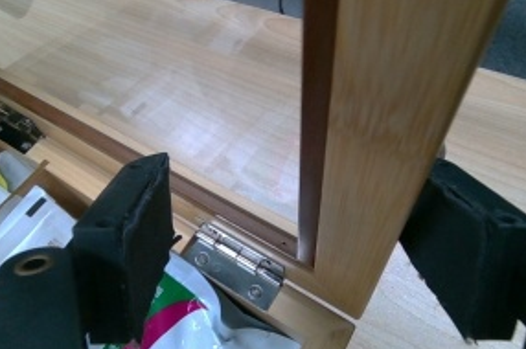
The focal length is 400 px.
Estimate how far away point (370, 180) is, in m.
0.07
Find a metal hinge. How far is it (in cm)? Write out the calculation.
Pixel: (232, 265)
Endpoints: (193, 240), (278, 291)
Size in the image = sqrt((278 - 193)^2 + (291 - 240)^2) = 99 px
Physical size ≈ 3.7 cm
Depth = focal length * physical size / size in the image = 400 * 3.7 / 99 = 14.9 cm
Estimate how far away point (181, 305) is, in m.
0.15
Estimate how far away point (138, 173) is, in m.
0.09
